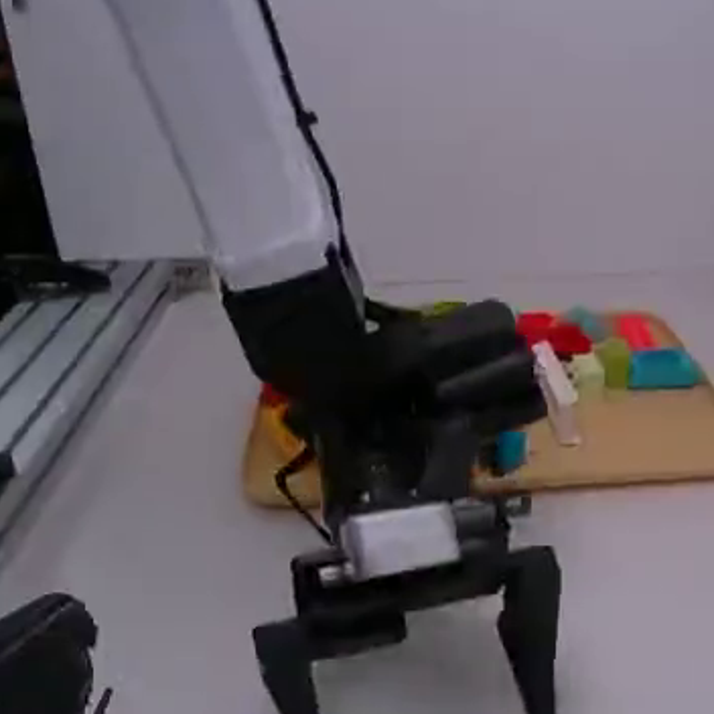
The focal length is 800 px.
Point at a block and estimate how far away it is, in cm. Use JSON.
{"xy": [662, 366], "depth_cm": 67.6}
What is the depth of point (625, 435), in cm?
61.6
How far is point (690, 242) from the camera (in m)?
0.914
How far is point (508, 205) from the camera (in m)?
0.876
